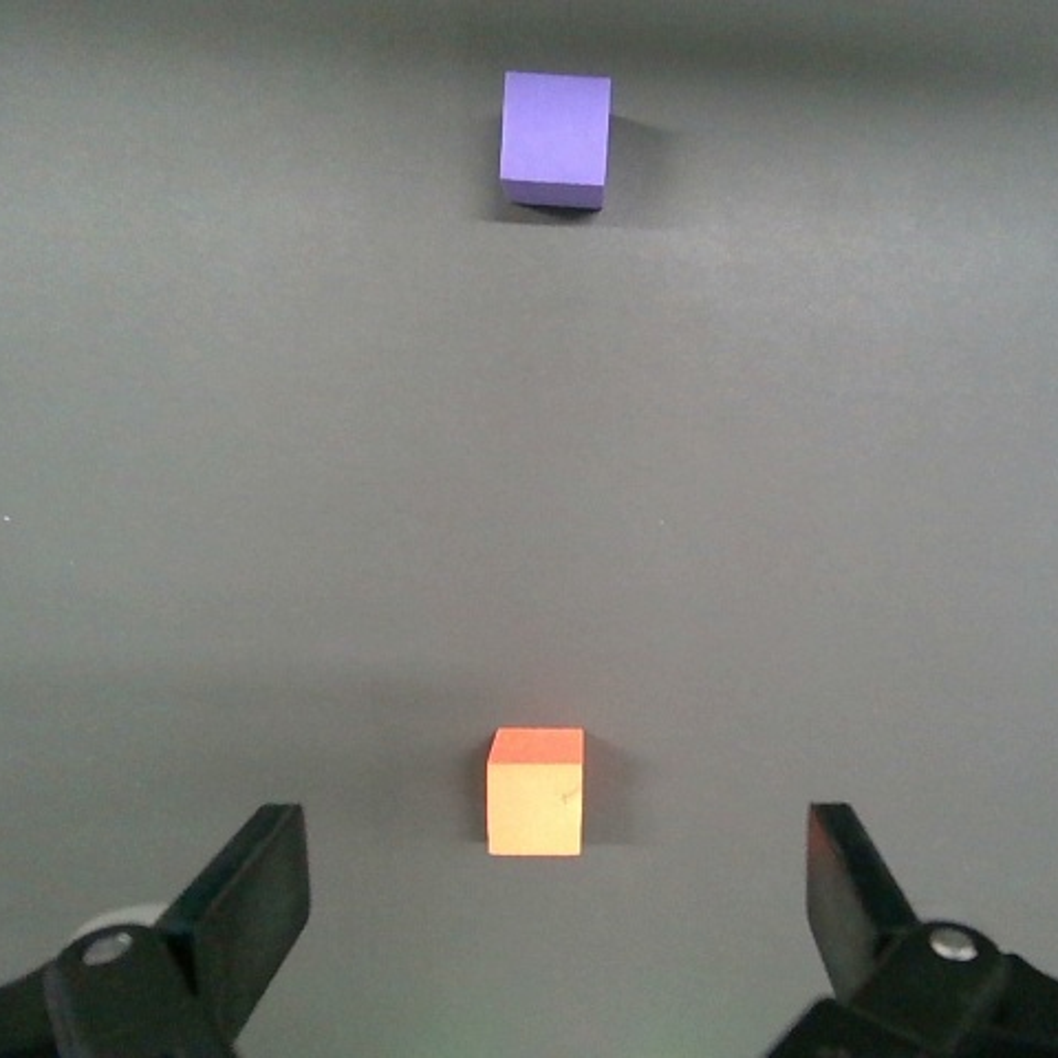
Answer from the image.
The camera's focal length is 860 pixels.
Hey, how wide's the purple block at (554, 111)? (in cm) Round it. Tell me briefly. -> The purple block at (554, 111) is roughly 6 centimetres across.
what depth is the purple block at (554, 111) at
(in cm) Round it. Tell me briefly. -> Seen from the camera, the purple block at (554, 111) lies at a depth of 48 centimetres.
